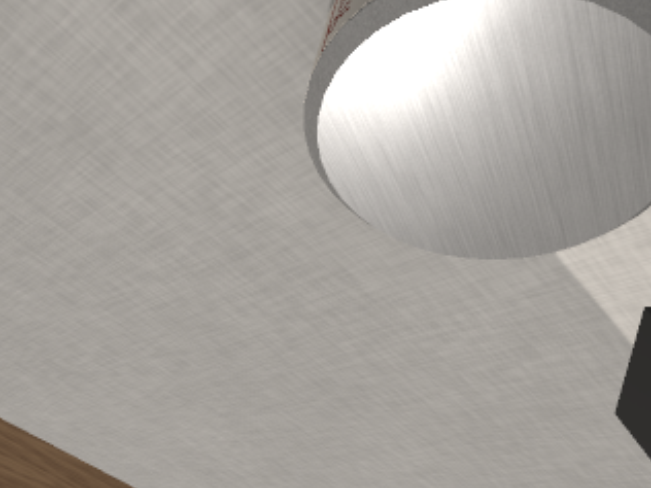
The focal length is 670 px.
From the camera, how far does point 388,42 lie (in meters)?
0.14

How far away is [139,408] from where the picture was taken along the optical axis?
1.291 feet

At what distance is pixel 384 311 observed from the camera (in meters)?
0.27

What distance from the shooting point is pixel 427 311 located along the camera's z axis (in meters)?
0.27

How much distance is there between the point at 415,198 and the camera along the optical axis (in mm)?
169

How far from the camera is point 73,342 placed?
0.34 meters

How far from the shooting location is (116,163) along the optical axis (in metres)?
0.23

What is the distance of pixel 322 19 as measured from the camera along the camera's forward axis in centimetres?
17.4
